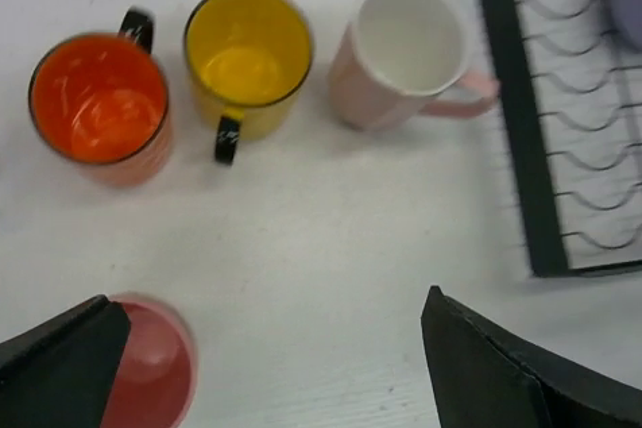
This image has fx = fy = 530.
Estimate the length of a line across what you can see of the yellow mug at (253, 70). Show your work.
Real size ≈ 8.1 cm
Endpoints: (192, 83), (312, 58)
Size in the image = √((312 - 192)² + (83 - 58)²) = 123 px
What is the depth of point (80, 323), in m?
0.124
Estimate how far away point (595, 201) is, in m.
0.443
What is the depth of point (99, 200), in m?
0.398
